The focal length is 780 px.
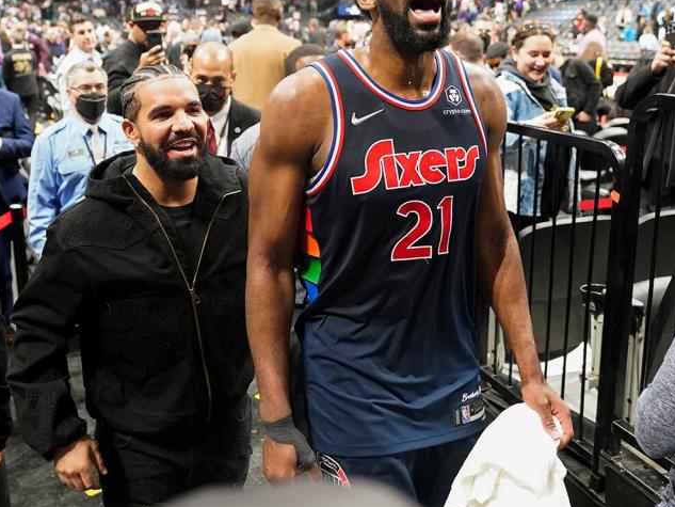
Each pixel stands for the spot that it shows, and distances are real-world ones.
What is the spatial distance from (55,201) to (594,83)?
217 inches

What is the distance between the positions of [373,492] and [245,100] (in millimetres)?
5517

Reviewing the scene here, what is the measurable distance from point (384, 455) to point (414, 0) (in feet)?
3.71

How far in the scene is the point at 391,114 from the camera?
6.22 ft

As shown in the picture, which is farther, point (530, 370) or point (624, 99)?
point (624, 99)

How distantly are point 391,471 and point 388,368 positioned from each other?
0.25 m

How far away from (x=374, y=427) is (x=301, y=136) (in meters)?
0.73

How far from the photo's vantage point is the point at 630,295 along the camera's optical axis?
2532 mm

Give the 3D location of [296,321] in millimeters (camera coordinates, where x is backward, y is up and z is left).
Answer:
(-2085, -182, 108)

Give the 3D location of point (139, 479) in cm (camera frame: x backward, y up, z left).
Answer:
(-228, -65, 58)

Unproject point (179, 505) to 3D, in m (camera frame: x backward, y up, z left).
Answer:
(-0.63, -0.20, 0.13)

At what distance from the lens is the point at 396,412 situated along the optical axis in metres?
1.94

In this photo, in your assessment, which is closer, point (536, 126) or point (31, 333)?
point (31, 333)

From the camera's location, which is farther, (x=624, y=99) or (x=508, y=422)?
(x=624, y=99)

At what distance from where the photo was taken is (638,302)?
2586 millimetres

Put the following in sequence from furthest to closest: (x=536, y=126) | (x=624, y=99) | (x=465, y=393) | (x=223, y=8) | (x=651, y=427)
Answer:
(x=223, y=8)
(x=624, y=99)
(x=536, y=126)
(x=465, y=393)
(x=651, y=427)

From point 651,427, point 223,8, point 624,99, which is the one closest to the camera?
point 651,427

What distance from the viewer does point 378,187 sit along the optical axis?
6.08 feet

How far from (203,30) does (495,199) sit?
1490 cm

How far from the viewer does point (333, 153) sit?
6.06 feet

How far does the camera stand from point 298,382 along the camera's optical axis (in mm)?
2070

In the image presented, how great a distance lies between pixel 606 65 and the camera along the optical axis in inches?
431

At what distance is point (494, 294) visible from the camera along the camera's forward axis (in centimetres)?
215
